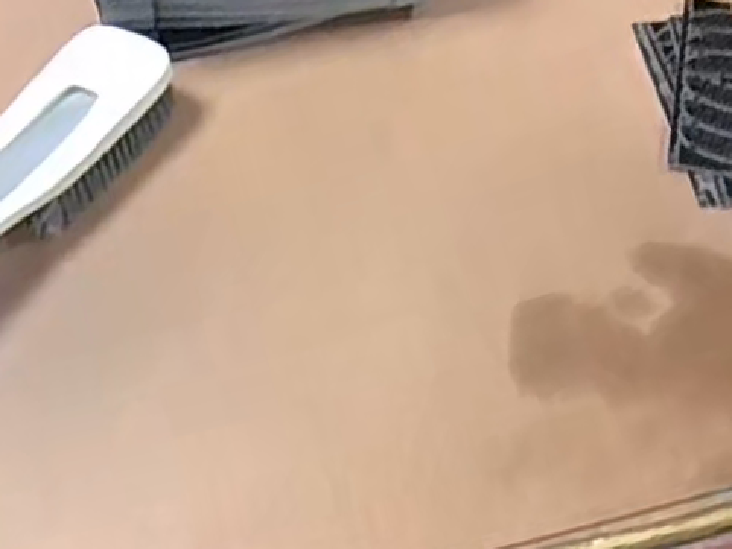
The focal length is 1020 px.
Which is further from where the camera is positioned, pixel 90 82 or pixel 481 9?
pixel 481 9

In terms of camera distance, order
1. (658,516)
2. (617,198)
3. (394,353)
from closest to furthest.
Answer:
(658,516), (394,353), (617,198)

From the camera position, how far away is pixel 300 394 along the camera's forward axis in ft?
1.232

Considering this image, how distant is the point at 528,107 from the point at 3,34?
10.30 inches

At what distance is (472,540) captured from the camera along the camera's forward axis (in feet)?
1.132

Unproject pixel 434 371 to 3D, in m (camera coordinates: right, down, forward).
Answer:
(0.026, 0.036, 0.382)

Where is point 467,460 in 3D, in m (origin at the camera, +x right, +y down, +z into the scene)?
(0.036, 0.064, 0.361)

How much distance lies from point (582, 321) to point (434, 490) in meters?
0.089

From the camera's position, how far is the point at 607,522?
34.7cm

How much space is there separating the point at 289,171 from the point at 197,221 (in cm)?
4.7

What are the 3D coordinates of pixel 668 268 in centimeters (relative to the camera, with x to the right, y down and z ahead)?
(12.1, -0.3, 40.5)

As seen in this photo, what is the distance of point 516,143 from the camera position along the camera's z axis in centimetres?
45.0

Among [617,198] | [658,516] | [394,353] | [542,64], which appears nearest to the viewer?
[658,516]

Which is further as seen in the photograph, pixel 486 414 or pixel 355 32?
pixel 355 32

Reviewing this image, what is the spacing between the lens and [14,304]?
399mm

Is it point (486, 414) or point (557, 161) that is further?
point (557, 161)

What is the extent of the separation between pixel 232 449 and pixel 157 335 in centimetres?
5.7

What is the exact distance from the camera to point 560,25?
0.495 meters

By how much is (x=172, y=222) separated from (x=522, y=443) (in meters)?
0.169

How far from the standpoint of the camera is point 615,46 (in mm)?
487

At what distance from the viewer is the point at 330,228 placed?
0.423 m

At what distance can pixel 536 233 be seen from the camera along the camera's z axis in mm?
418

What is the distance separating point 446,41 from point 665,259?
0.514 ft
